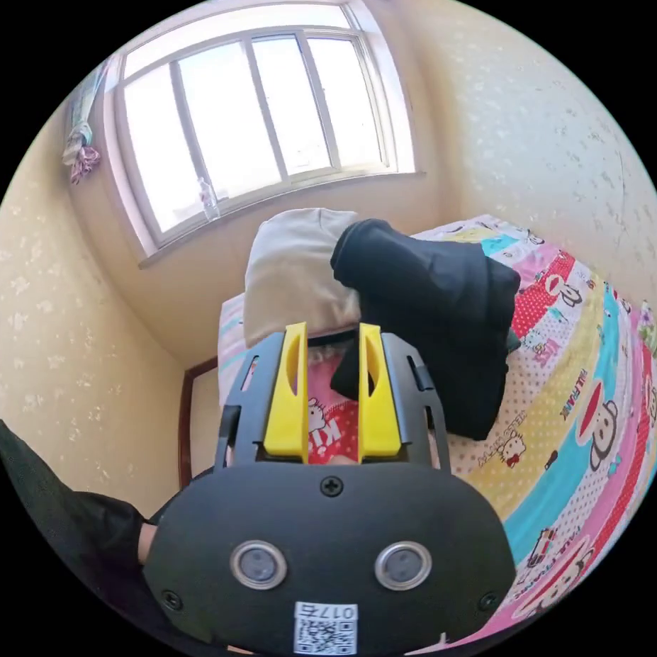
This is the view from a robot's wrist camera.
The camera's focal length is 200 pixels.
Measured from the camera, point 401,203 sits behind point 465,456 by 94 cm.
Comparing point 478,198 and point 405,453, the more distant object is point 478,198.
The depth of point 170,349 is 112 cm.
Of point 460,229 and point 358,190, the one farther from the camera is point 358,190.
